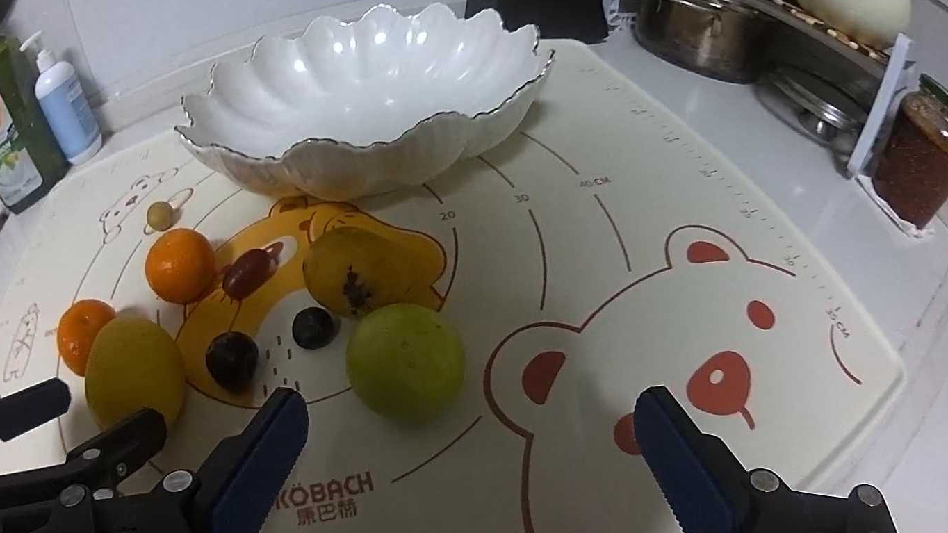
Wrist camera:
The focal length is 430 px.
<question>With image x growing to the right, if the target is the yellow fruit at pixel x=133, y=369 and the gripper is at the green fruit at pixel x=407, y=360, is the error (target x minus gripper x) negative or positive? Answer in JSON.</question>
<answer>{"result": "negative"}</answer>
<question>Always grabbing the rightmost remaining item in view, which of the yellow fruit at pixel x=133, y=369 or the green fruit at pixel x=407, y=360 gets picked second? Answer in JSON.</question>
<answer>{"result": "the yellow fruit"}</answer>
